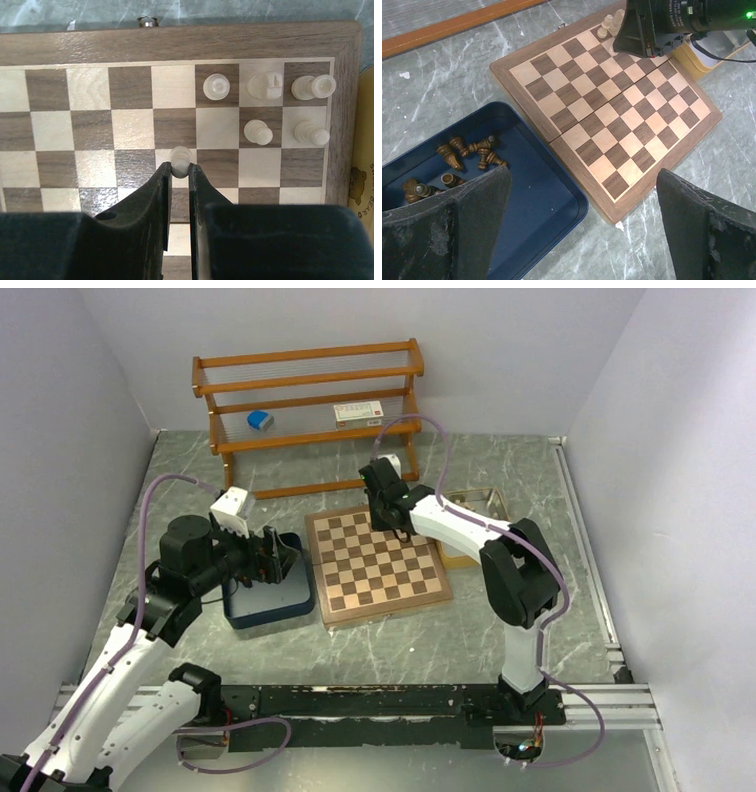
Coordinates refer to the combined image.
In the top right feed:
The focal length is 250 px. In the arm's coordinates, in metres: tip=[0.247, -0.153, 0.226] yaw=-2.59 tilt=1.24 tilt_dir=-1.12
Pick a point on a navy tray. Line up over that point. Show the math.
Navy tray: pixel (538, 193)
Going straight down, the gripper lands at: (542, 204)
Offset right in the image ≈ -0.006 m
Offset up in the image ≈ 0.014 m
Image right, in the arm's axes = (cos(yaw), sin(yaw)) = (cos(-2.59), sin(-2.59)) = (-0.852, -0.524)
Image up, in the arm's axes = (-sin(yaw), cos(yaw)) = (0.524, -0.852)
Move = offset right × image right + offset up × image up = -0.006 × (-0.852, -0.524) + 0.014 × (0.524, -0.852) = (0.012, -0.009) m
New position = tip + move = (0.247, -0.153) + (0.012, -0.009) = (0.259, -0.162) m
Distance to move = √(0.012² + (-0.009)²) = 0.015 m
Lined up already (within 0.02 m)? 0.015 < 0.02, so yes
